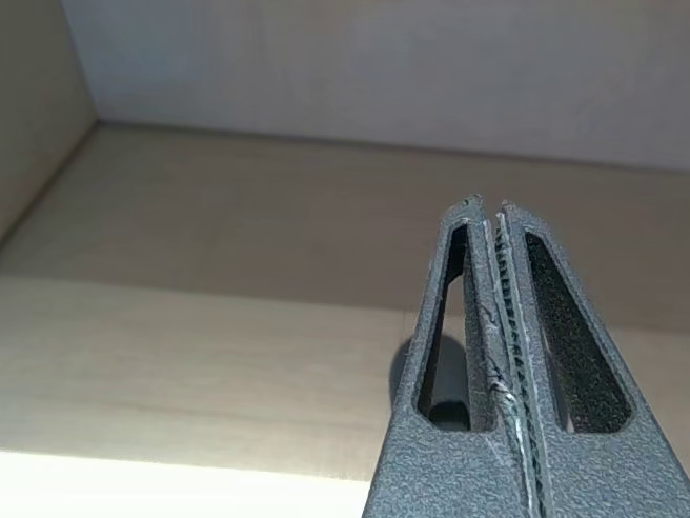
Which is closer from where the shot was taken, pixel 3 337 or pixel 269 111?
pixel 3 337

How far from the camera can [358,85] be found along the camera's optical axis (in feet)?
3.786

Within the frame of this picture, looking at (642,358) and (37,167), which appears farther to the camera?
(37,167)

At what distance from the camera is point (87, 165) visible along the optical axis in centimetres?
121.4

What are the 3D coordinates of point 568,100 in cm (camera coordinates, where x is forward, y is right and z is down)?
(109.2, 37.6, -26.6)

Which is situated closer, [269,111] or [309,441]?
[309,441]

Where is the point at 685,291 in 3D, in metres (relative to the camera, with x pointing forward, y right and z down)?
(0.946, 0.504, 0.047)

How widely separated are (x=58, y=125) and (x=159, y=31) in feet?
0.752

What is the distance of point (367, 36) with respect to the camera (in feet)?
3.581

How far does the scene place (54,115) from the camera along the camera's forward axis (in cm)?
117.5

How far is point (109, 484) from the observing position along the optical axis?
805mm

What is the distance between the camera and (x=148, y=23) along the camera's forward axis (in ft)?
3.787

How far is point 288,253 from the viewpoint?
1043mm

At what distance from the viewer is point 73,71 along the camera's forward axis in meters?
1.214

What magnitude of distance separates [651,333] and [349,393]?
422mm

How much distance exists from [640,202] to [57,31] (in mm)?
991

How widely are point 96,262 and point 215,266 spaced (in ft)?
0.568

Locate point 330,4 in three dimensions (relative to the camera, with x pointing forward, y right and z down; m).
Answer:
(1.069, -0.018, -0.398)

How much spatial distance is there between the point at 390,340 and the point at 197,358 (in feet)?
0.827

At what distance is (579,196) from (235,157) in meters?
0.593

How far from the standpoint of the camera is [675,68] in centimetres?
101.7
